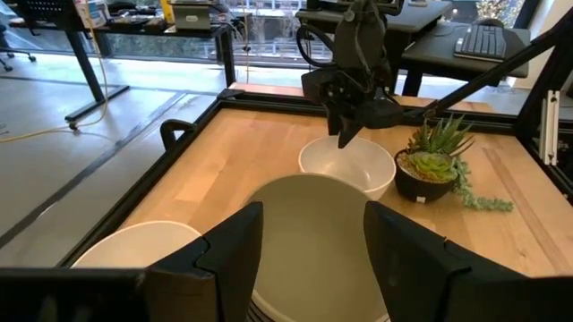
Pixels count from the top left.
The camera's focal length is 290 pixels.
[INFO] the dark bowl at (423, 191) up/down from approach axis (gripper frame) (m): 0.143 down
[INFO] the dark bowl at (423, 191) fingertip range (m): 0.406
